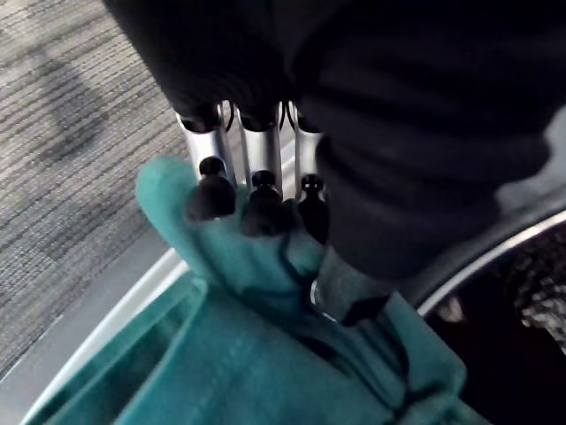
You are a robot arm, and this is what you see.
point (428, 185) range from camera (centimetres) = 5
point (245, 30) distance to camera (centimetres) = 6
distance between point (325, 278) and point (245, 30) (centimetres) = 7
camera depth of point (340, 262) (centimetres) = 8
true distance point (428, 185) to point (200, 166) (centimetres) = 9
